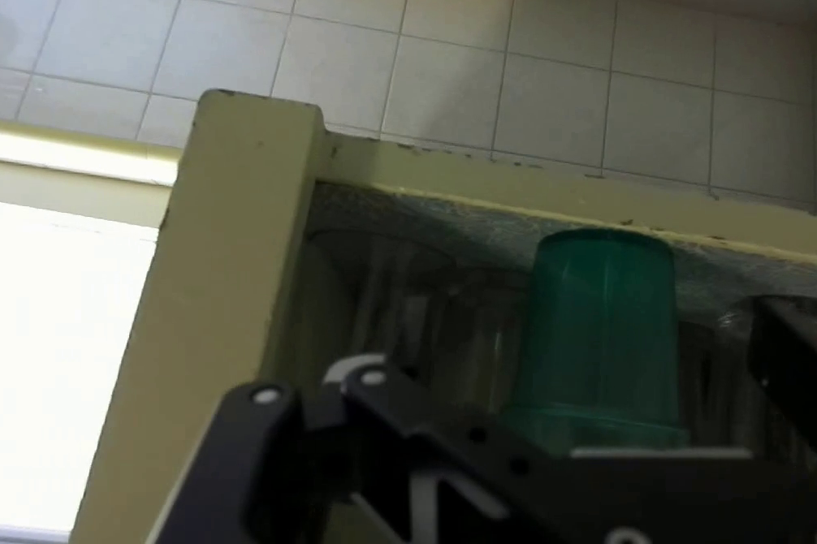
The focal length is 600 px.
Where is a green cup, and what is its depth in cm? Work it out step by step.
Pixel: (605, 325)
Endpoints: (521, 343), (677, 336)
Apparent size = √((677 - 521)² + (343 - 336)²) = 156 px
Physical size ≈ 6.8 cm
Depth = focal length · physical size / apparent size = 600 · 6.8 / 156 = 26.2 cm
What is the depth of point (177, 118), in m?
0.555
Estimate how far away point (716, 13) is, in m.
0.631
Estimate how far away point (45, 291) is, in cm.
54.0
